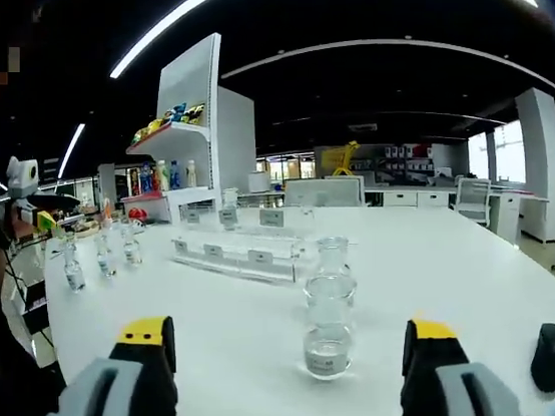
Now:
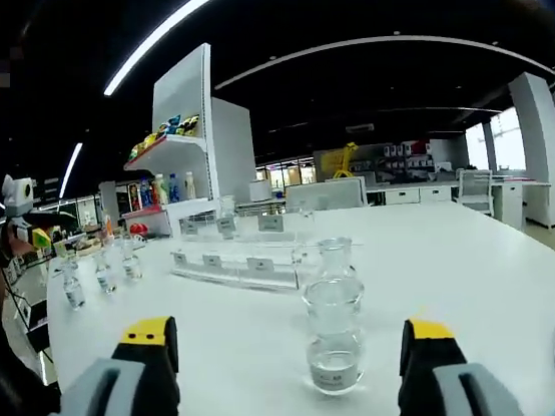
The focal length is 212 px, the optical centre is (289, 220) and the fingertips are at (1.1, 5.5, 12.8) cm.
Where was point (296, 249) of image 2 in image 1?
[294, 244]
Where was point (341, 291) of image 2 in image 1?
[338, 286]
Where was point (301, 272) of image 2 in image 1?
[298, 266]
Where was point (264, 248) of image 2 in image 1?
[265, 241]
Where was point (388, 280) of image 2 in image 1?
[380, 280]
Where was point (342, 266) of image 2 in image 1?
[338, 264]
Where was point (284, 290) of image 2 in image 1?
[280, 282]
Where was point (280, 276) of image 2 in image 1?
[278, 268]
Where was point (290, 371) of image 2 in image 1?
[285, 357]
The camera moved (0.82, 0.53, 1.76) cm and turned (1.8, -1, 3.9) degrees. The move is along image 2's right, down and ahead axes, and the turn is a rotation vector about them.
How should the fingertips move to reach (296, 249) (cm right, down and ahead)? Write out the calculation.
Match in image 1: (294, 244)
Lens distortion: small
With the camera's turn undone = (294, 244) rotated by (-1.8, 1, -3.9) degrees = (300, 250)
Shift in x = 300 - 296 = 4 px, too small to triangulate
Estimated depth ~ 35.2 cm
Right of the camera ~ 1.0 cm
Down from the camera ~ 4.8 cm
Offset = (right, down, depth) - fingertips = (1.0, 4.8, 35.2) - (1.1, 5.5, 12.8) = (-0.1, -0.7, 22.4) cm
Between the fingers? no
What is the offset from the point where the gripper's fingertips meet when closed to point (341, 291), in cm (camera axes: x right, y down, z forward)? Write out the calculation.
Match in image 1: (338, 286)
Lens distortion: small
With the camera's turn undone = (338, 286) rotated by (-1.8, 1, -3.9) degrees = (347, 290)
Shift in x = 347 - 341 = 6 px, too small to triangulate
Estimated depth ~ 12.2 cm
Right of the camera ~ 3.2 cm
Down from the camera ~ 4.3 cm
Offset = (right, down, depth) - fingertips = (3.2, 4.3, 12.2) - (1.1, 5.5, 12.8) = (2.1, -1.2, -0.6) cm
Between the fingers? maybe
